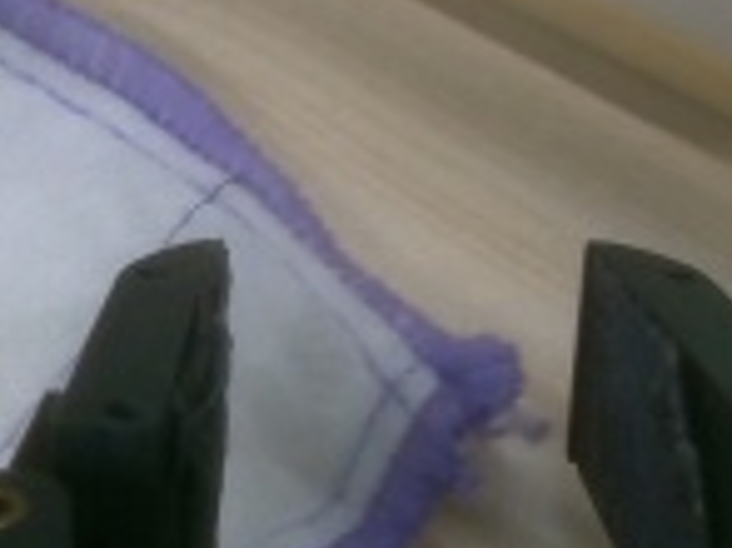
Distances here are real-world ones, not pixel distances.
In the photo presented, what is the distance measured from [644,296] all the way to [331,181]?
0.197ft

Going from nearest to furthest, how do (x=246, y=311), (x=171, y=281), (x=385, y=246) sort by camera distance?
1. (x=171, y=281)
2. (x=246, y=311)
3. (x=385, y=246)

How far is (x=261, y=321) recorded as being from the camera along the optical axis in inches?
4.50

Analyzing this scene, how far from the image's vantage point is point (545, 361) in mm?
129

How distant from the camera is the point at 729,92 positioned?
13.4 cm

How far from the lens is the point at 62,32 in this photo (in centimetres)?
14.6

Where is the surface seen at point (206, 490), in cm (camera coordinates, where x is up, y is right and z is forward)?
(-1.6, -1.2, 7.9)

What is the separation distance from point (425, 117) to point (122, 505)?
3.38 inches

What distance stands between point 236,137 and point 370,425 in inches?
2.01

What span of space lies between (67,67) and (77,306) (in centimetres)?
4.1

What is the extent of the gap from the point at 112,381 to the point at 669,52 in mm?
89

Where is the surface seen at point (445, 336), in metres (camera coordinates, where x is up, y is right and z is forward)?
(-0.007, 0.009, 0.127)

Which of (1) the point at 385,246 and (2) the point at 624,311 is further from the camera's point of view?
(1) the point at 385,246

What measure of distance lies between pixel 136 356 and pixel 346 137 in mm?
72

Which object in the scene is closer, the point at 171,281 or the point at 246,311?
the point at 171,281

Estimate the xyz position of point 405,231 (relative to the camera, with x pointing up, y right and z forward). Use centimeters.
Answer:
(0.5, 0.5, 13.7)

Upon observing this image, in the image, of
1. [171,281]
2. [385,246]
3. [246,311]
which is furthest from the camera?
[385,246]

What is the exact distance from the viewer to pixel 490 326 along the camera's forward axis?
0.13 m

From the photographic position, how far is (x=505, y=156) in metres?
0.14

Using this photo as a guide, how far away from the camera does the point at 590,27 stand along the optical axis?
141 mm

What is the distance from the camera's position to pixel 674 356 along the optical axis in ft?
0.27

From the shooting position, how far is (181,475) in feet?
0.24

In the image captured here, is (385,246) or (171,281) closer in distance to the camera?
(171,281)
